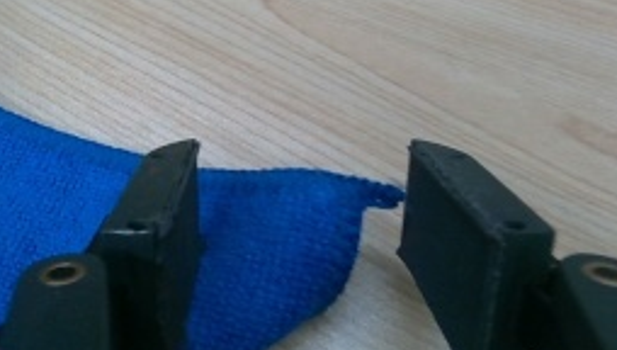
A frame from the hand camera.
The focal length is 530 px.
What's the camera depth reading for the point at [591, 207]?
Around 129 millimeters.
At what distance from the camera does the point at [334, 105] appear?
Approximately 141 millimeters.
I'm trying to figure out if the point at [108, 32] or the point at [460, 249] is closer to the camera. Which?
The closer one is the point at [460, 249].
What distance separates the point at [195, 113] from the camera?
Looks like 140 millimeters.
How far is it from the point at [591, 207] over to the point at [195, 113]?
Approximately 99 millimeters.
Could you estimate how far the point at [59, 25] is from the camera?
Roughly 155 millimeters from the viewpoint.
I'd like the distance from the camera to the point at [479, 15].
It's about 155 millimeters away.
